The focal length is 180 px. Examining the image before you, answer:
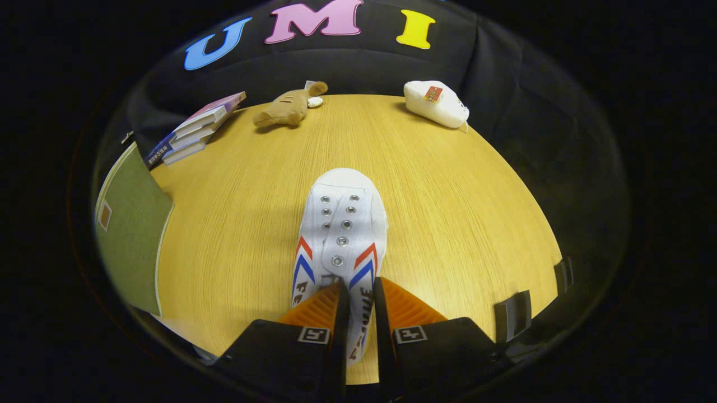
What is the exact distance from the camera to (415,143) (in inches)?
13.14

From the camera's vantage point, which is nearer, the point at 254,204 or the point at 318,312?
the point at 318,312

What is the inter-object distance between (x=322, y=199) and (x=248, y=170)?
204mm

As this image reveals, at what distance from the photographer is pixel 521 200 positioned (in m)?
0.26

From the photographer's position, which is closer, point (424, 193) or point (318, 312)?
point (318, 312)

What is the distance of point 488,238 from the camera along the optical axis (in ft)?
0.68

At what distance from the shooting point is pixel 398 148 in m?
0.32

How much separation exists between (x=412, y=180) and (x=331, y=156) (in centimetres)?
13.8

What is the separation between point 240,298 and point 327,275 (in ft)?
0.41

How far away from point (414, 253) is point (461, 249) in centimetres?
6.3

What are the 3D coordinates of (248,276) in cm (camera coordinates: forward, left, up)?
(16.5, 13.1, -8.8)

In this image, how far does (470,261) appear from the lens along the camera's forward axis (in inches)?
7.42

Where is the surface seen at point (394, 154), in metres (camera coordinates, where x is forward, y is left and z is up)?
(0.303, -0.053, 0.107)

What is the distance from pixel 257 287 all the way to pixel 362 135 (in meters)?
0.34

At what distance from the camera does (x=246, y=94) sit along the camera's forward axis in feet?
1.55

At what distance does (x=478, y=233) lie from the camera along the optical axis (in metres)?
0.21

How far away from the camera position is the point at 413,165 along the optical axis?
0.940 ft

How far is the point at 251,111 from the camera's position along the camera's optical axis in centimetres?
46.1

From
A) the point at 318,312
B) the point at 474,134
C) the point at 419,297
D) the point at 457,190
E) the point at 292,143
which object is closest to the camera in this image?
the point at 318,312

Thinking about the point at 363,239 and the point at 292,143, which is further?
the point at 292,143

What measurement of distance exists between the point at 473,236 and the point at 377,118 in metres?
0.36

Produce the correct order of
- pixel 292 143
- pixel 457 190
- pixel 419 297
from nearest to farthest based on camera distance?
pixel 419 297
pixel 457 190
pixel 292 143

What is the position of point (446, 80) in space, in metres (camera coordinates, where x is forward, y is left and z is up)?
(0.556, -0.365, 0.650)
